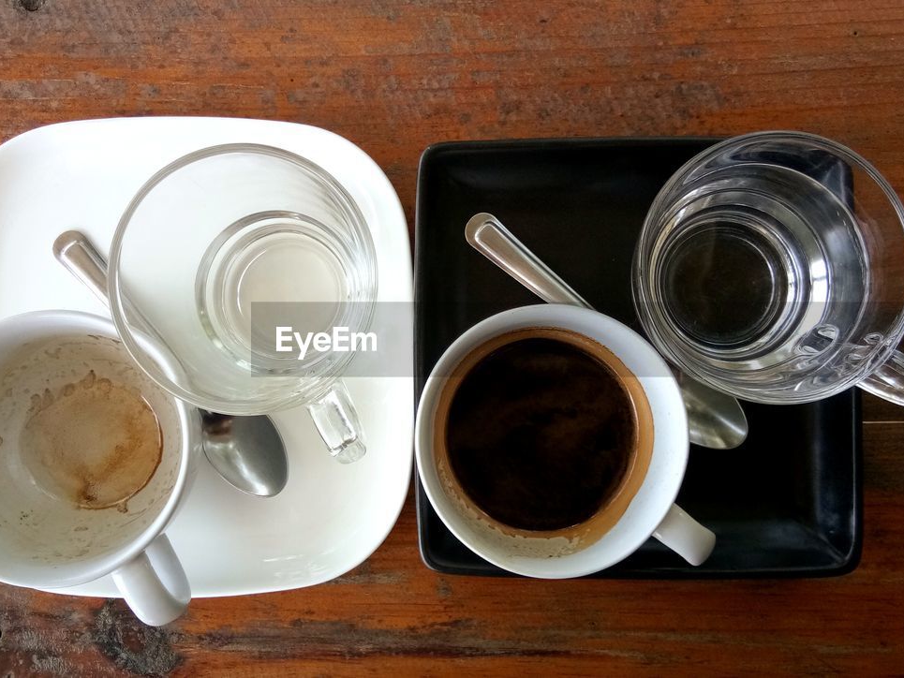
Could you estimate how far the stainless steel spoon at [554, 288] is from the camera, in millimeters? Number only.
267

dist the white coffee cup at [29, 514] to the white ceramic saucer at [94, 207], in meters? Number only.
0.108

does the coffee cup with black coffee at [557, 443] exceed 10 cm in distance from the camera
yep

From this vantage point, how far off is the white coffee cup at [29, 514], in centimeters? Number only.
28.0

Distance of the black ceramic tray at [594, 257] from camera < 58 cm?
yep

